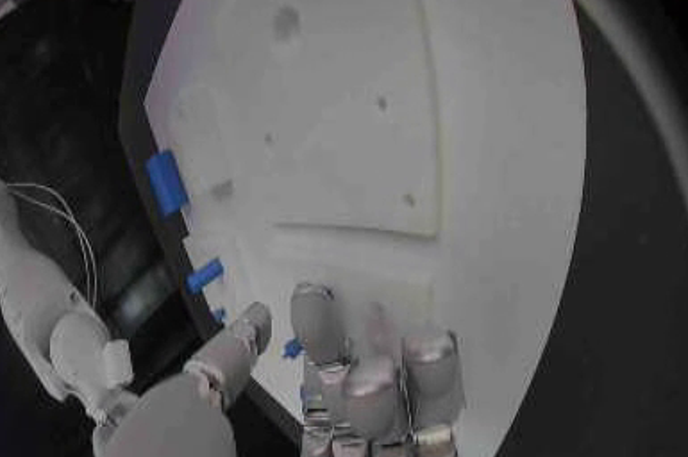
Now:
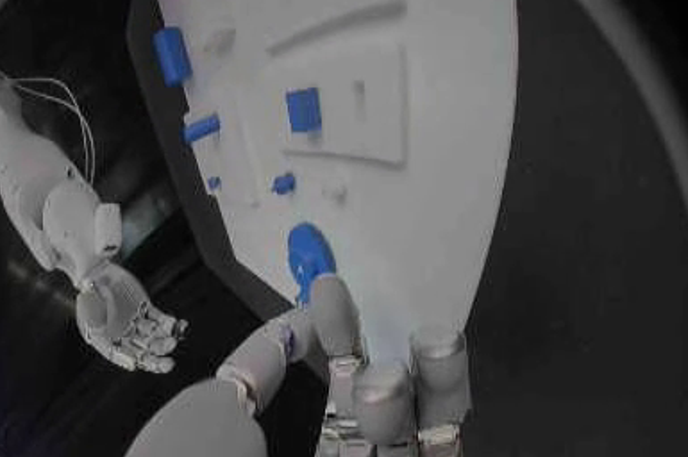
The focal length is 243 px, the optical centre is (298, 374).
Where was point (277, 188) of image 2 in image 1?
[291, 355]
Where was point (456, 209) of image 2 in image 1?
[469, 420]
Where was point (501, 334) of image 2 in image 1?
out of view
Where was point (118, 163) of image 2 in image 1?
[118, 249]
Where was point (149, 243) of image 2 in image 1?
[151, 323]
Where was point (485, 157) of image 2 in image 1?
[502, 389]
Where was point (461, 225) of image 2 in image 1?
[473, 432]
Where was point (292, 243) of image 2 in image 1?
[306, 398]
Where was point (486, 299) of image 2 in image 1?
out of view
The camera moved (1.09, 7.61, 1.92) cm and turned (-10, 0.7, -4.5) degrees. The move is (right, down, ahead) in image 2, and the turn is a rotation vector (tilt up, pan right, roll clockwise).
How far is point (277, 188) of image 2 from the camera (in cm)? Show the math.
In image 1: (291, 355)
Lens distortion: too large to triangulate
Depth ≈ 18.2 cm
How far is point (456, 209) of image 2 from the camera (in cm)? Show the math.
In image 1: (469, 420)
Lens distortion: too large to triangulate
Depth ≈ 10.0 cm
